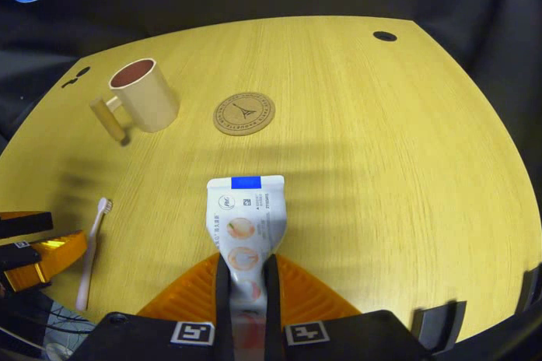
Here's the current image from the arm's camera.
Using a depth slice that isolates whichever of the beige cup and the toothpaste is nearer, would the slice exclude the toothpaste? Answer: no
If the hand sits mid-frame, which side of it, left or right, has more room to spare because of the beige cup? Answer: right
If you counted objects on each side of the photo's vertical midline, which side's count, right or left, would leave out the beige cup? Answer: right
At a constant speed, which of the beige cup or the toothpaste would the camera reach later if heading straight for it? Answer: the beige cup
